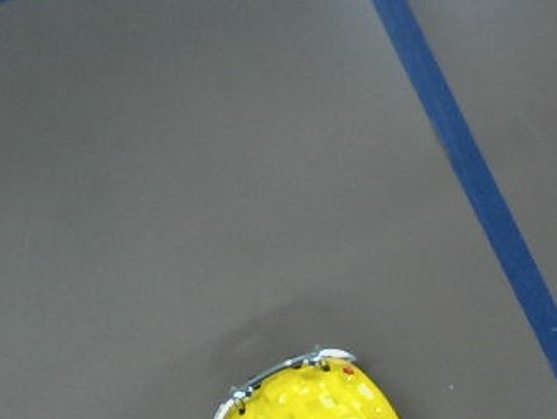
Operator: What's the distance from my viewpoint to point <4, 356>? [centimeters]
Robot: I'd estimate 21.4 cm.
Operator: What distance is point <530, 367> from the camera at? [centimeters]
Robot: Approximately 22.8 cm.
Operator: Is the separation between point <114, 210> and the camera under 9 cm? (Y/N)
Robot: N
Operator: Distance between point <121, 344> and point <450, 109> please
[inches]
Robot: Looks like 4.6 in.
